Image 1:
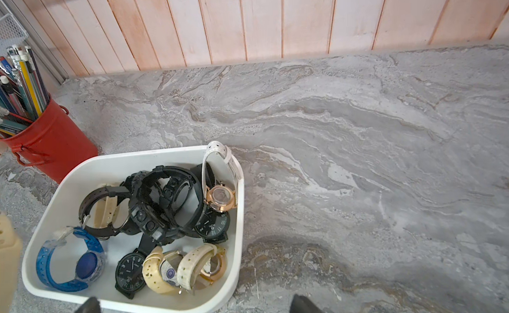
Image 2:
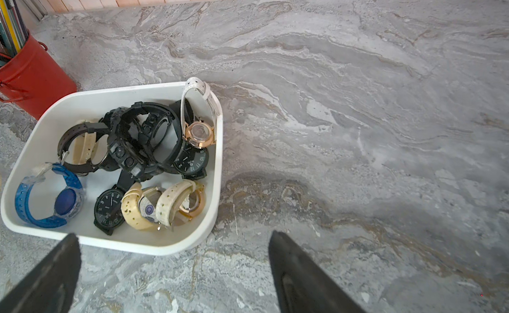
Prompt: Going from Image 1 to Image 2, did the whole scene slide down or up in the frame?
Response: up

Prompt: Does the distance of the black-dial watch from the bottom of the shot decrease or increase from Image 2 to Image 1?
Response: decrease

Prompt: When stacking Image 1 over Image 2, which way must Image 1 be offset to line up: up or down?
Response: up

